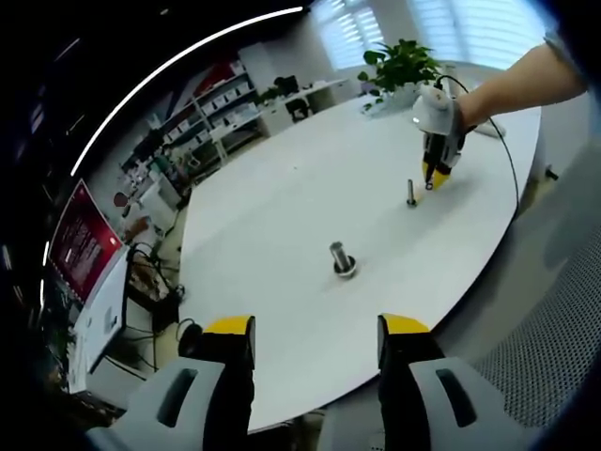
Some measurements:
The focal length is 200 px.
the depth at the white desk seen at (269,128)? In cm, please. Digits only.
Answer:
316.4
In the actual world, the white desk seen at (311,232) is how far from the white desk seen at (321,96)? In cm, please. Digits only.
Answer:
417.8
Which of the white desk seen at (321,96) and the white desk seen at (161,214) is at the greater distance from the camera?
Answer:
white desk seen at (321,96)
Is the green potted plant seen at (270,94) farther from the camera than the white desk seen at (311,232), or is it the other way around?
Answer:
green potted plant
